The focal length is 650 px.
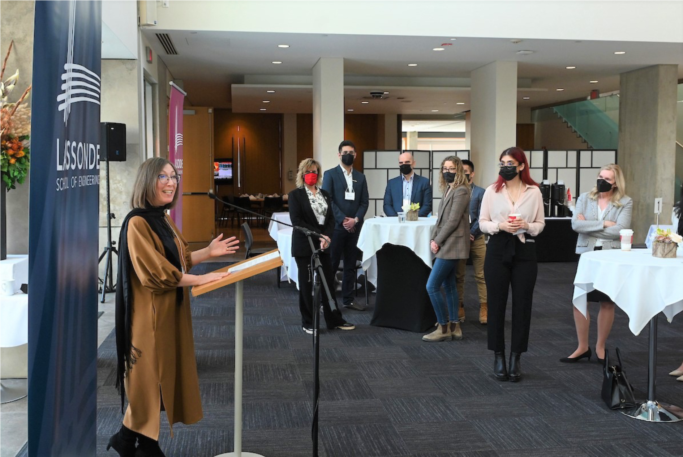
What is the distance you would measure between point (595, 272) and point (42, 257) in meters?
3.25

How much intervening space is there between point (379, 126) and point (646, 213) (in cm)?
941

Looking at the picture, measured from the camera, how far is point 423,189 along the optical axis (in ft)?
23.2

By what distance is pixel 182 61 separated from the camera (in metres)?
11.1

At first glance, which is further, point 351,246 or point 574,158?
point 574,158

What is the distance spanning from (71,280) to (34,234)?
0.28m

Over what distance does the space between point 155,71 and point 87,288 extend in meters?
8.16

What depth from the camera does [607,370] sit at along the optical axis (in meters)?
4.08

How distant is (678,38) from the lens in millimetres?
9633

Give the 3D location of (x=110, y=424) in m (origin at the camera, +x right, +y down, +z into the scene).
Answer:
(-1.34, 1.13, 3.78)

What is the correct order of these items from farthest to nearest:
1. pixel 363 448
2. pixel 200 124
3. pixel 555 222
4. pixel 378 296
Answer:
pixel 200 124, pixel 555 222, pixel 378 296, pixel 363 448

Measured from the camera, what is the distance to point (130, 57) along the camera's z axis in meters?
7.88

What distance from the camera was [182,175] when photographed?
458 inches

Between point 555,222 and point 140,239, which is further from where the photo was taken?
point 555,222

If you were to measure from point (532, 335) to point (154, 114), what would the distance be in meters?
6.68

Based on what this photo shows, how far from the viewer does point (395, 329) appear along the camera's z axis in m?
6.12

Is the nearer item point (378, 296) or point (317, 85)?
point (378, 296)

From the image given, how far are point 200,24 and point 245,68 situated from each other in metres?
3.46

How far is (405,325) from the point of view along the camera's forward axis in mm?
6078

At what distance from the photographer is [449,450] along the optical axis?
3432mm

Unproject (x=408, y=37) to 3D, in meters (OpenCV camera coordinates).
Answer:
(0.96, -2.72, 9.30)

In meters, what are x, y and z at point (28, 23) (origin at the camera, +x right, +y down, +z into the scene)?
(-2.23, -1.46, 4.65)

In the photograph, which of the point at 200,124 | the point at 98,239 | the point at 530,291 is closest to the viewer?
the point at 98,239
